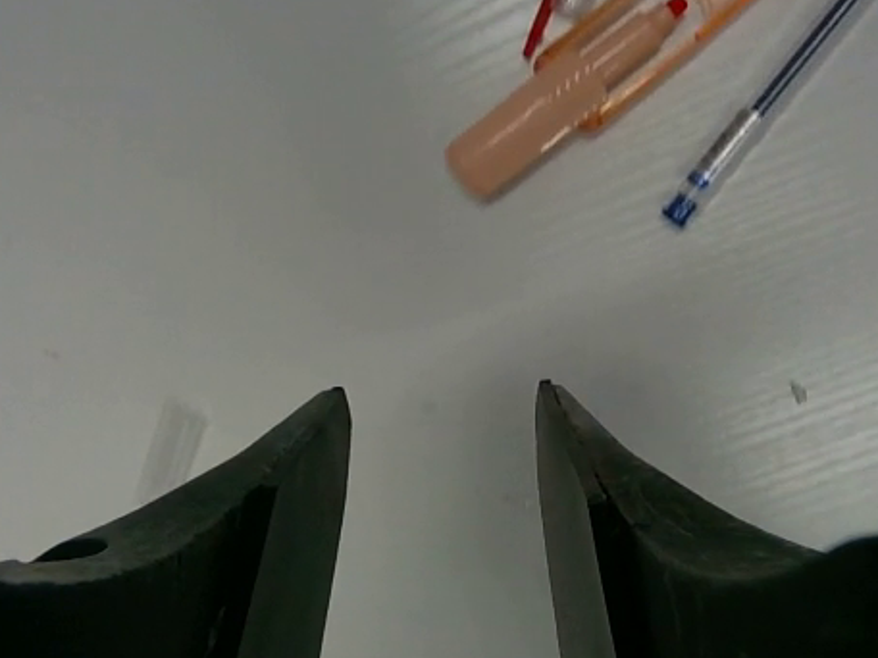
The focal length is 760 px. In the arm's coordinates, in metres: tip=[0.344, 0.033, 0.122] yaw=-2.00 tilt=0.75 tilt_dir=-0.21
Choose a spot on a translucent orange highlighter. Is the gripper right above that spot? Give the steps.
Translucent orange highlighter: at (634, 37)
Going straight down, the gripper lands at: (513, 323)
Error right in the picture ~ 0.036 m
Error up in the picture ~ 0.084 m
Picture right, in the arm's axes = (cos(yaw), sin(yaw)) = (cos(-2.00), sin(-2.00)) = (-0.416, -0.909)
Picture up, in the arm's axes = (-sin(yaw), cos(yaw)) = (0.909, -0.416)
Move = error right * picture right + error up * picture up = 0.036 * (-0.416, -0.909) + 0.084 * (0.909, -0.416) = (0.061, -0.068) m
Goal = tip + move = (0.344, 0.033) + (0.061, -0.068) = (0.405, -0.035) m
Length of the move = sqrt(0.061**2 + (-0.068)**2) = 0.091 m
Lined up (within 0.02 m)? 0.091 >= 0.02, so no
